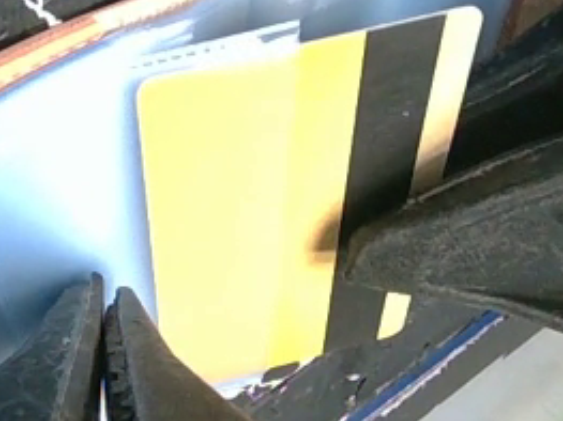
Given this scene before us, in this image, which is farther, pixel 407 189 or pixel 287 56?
pixel 407 189

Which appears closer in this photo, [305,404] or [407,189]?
[407,189]

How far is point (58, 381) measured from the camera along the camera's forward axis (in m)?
0.093

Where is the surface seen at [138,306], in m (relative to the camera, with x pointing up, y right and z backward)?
(-0.014, -0.022, -0.125)

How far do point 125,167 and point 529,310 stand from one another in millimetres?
76

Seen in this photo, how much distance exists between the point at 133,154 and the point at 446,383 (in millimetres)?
287

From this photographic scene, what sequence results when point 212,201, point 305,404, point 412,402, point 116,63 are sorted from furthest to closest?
1. point 412,402
2. point 305,404
3. point 212,201
4. point 116,63

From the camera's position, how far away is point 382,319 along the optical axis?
0.602 feet

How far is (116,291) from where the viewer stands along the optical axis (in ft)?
0.438

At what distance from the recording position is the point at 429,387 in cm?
37.2

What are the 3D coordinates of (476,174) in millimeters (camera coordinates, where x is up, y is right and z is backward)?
(6, 33, -156)

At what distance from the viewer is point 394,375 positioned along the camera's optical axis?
0.335 meters

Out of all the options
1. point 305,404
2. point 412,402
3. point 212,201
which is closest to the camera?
point 212,201

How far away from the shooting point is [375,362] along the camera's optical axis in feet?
1.015

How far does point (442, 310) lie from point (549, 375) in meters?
0.259

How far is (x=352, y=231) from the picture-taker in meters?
0.161

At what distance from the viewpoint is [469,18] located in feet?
0.451

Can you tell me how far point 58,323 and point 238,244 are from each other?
0.047 m

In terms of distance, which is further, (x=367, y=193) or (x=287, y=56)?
(x=367, y=193)

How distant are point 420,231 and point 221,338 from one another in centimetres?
4.9

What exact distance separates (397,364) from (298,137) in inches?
8.00

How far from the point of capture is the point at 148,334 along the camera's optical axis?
0.367 feet

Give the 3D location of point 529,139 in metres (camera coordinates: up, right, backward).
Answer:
(0.013, 0.045, -0.167)
